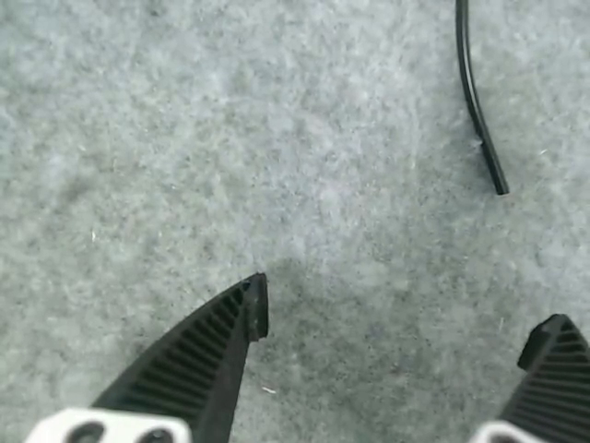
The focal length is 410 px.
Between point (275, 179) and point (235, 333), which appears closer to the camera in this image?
point (235, 333)

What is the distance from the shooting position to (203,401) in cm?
8.3

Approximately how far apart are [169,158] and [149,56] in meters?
0.031

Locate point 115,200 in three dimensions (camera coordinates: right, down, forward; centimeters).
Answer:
(-5.6, -0.6, 12.3)

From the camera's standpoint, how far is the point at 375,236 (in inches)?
5.33

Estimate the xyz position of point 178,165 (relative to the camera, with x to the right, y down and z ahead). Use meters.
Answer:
(-0.038, -0.017, 0.126)

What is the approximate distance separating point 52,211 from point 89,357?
0.044 meters

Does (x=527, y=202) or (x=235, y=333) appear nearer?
(x=235, y=333)

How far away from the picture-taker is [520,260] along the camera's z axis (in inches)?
5.63

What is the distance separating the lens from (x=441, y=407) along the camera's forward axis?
0.454ft

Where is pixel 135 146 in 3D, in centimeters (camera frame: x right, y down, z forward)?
(-5.0, -2.2, 12.4)

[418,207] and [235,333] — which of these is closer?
[235,333]

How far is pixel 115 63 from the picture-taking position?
12.3cm

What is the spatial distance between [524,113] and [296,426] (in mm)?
129

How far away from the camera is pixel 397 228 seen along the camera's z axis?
0.136 m

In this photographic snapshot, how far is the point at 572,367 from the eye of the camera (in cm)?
9.0

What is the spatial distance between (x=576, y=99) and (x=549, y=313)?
7.5cm

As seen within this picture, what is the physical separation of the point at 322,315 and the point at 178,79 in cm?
8.5

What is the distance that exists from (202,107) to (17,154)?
54 mm

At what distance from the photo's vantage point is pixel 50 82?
0.396ft

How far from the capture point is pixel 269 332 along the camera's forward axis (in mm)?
130
